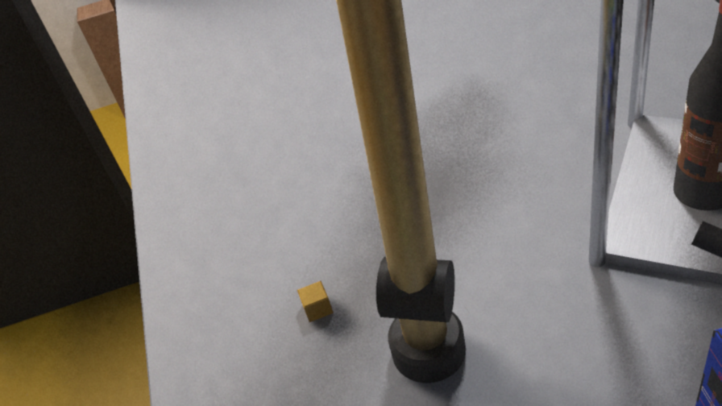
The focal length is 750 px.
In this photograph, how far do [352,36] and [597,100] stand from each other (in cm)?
24.6

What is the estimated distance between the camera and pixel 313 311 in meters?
0.76

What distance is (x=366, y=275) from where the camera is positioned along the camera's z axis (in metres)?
0.80

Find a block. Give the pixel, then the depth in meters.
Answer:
(315,301), 0.755 meters

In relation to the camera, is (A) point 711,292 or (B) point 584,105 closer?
(A) point 711,292

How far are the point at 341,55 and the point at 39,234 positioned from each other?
112.8 centimetres

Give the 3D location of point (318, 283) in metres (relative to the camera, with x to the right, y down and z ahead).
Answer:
(-0.044, 0.083, 0.771)

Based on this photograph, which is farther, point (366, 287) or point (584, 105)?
point (584, 105)

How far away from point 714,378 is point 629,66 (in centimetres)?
55.8

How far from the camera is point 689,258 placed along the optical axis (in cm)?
72.7

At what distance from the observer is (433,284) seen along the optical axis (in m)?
0.62

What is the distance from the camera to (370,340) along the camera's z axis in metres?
0.74

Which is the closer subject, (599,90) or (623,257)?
(599,90)

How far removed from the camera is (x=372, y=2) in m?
0.46

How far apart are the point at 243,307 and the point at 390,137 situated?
0.35 m

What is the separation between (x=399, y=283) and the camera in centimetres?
62.5

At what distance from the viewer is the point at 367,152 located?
547 millimetres

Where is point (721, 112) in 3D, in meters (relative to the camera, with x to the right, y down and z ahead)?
(0.327, -0.082, 0.680)
